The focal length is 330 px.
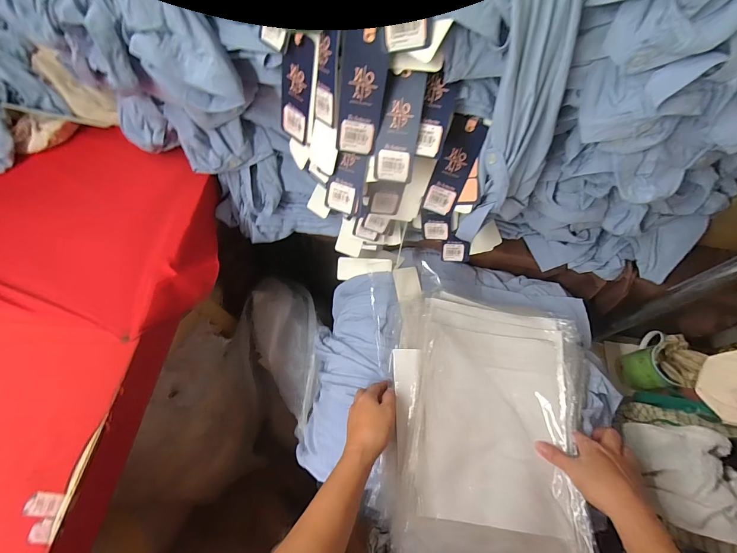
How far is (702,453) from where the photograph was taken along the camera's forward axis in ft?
1.396

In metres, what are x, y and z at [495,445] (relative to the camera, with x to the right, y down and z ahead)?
(0.177, 0.236, 0.462)

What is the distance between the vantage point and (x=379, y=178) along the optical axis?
0.390 meters

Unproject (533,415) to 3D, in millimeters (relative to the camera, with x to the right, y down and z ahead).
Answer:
(239, 201, 479)

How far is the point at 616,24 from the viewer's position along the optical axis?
0.305 metres

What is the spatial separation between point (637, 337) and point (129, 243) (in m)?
0.942

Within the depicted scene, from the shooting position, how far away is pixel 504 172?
39.3 cm

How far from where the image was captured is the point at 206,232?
50.7 centimetres

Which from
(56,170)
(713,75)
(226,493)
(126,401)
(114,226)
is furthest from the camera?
(226,493)

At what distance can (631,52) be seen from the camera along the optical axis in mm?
307

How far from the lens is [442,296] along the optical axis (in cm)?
56.6

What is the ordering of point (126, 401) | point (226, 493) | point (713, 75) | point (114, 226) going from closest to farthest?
point (713, 75) → point (126, 401) → point (114, 226) → point (226, 493)

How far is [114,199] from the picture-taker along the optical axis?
1.628ft

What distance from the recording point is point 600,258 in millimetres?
568

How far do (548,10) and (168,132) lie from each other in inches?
19.88

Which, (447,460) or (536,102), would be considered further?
(447,460)

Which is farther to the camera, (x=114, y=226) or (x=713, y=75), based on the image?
(x=114, y=226)

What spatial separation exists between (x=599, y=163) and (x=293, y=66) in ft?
1.237

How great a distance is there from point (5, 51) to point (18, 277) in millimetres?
354

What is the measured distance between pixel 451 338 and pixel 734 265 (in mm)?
385

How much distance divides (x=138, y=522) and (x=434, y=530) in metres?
0.572

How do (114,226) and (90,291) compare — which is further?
(114,226)

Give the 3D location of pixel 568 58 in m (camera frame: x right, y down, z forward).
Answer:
(0.191, -0.208, 0.317)
